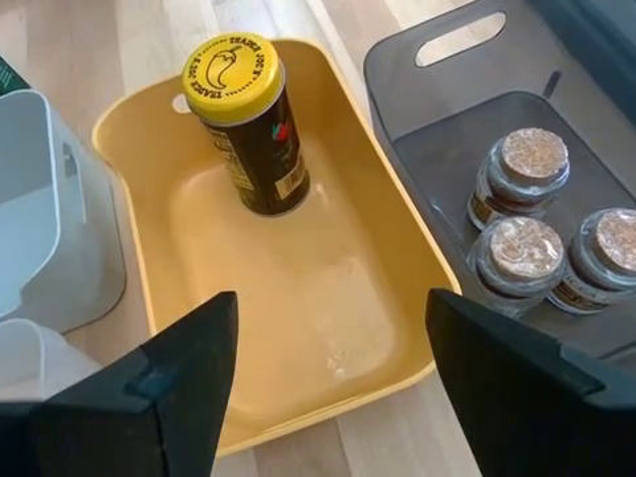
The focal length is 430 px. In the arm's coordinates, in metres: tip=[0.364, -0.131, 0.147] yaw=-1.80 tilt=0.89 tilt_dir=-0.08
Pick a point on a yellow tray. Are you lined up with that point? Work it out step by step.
Yellow tray: at (308, 330)
Spot straight below the gripper: (359, 399)
Gap right in the picture ≈ -0.028 m
Gap up in the picture ≈ 0.041 m
Picture right, in the arm's axes = (cos(yaw), sin(yaw)) = (cos(-1.80), sin(-1.80)) = (-0.227, -0.974)
Picture up, in the arm's axes = (-sin(yaw), cos(yaw)) = (0.974, -0.227)
Move = gap right · picture right + gap up · picture up = -0.028 · (-0.227, -0.974) + 0.041 · (0.974, -0.227) = (0.046, 0.018) m
Target = tip + move = (0.364, -0.131) + (0.046, 0.018) = (0.410, -0.113) m
Length of the move = √(0.046² + 0.018²) = 0.049 m
Lined up (within 0.02 m)? 0.049 ≥ 0.02, so no
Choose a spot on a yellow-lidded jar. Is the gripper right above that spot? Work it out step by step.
Yellow-lidded jar: at (245, 122)
Spot straight below the gripper: (359, 399)
Gap right in the picture ≈ -0.043 m
Gap up in the picture ≈ 0.112 m
Picture right, in the arm's axes = (cos(yaw), sin(yaw)) = (cos(-1.80), sin(-1.80)) = (-0.227, -0.974)
Picture up, in the arm's axes = (-sin(yaw), cos(yaw)) = (0.974, -0.227)
Move = gap right · picture right + gap up · picture up = -0.043 · (-0.227, -0.974) + 0.112 · (0.974, -0.227) = (0.119, 0.016) m
Target = tip + move = (0.364, -0.131) + (0.119, 0.016) = (0.483, -0.115) m
Length of the move = √(0.119² + 0.016²) = 0.120 m
Lined up (within 0.02 m)? 0.120 ≥ 0.02, so no
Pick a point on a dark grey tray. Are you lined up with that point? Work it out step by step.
Dark grey tray: at (612, 172)
Spot straight below the gripper: (359, 399)
Gap right in the picture ≈ 0.166 m
Gap up in the picture ≈ 0.130 m
Picture right, in the arm's axes = (cos(yaw), sin(yaw)) = (cos(-1.80), sin(-1.80)) = (-0.227, -0.974)
Picture up, in the arm's axes = (-sin(yaw), cos(yaw)) = (0.974, -0.227)
Move = gap right · picture right + gap up · picture up = 0.166 · (-0.227, -0.974) + 0.130 · (0.974, -0.227) = (0.089, -0.191) m
Target = tip + move = (0.364, -0.131) + (0.089, -0.191) = (0.453, -0.322) m
Length of the move = √(0.089² + (-0.191)²) = 0.211 m
Lined up (within 0.02 m)? 0.211 ≥ 0.02, so no
